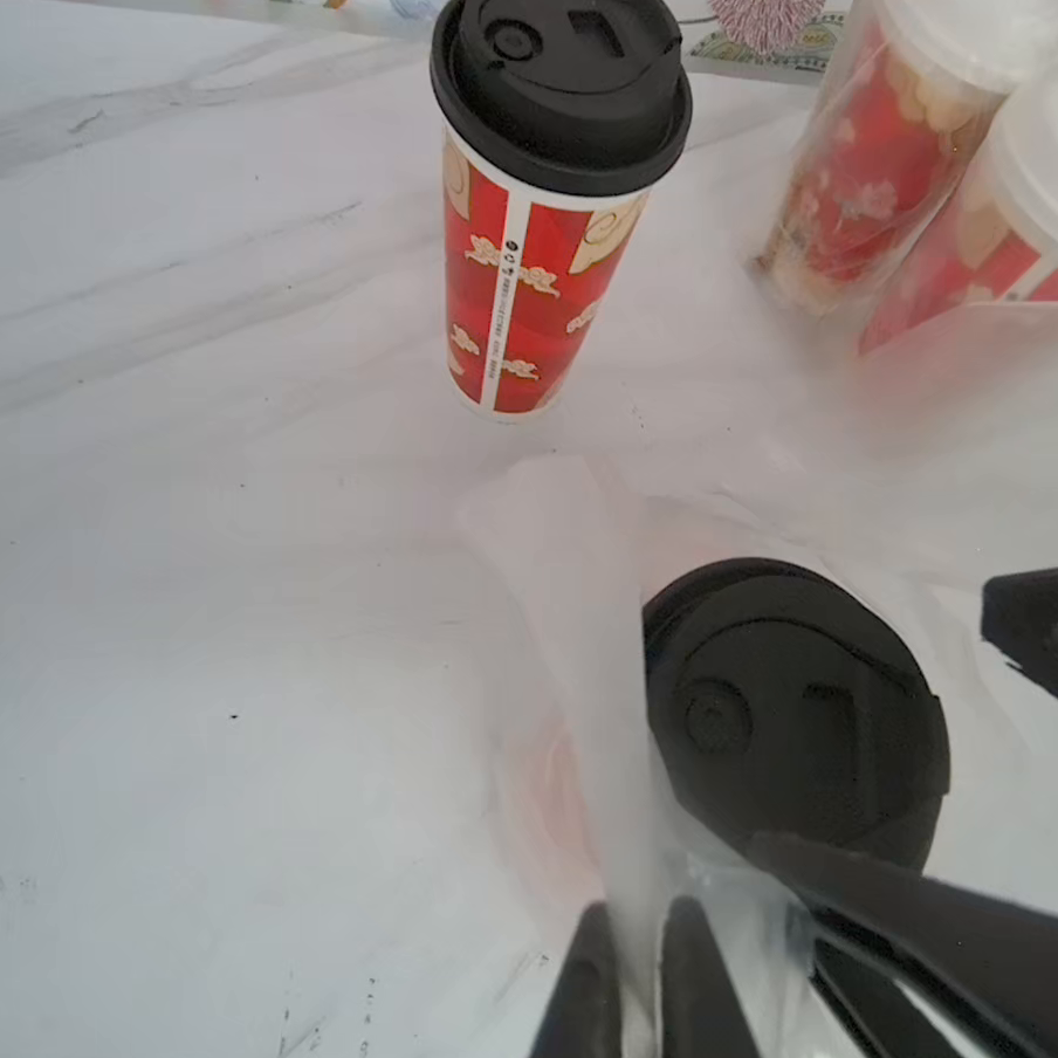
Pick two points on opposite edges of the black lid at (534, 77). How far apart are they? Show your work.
Actual size: about 8.0 cm
Edges: (432, 77), (686, 77)
Size in the image = 686 - 432 = 254 px
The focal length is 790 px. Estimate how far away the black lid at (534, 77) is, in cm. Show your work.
Depth = focal length * actual size / size in the image = 790 * 8.0 / 254 = 24.9 cm
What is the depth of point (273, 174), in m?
0.42
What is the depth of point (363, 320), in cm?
39.6
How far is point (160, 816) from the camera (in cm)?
29.2
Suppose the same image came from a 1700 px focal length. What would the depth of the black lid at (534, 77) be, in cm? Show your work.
Depth = focal length * actual size / size in the image = 1700 * 8.0 / 254 = 53.5 cm
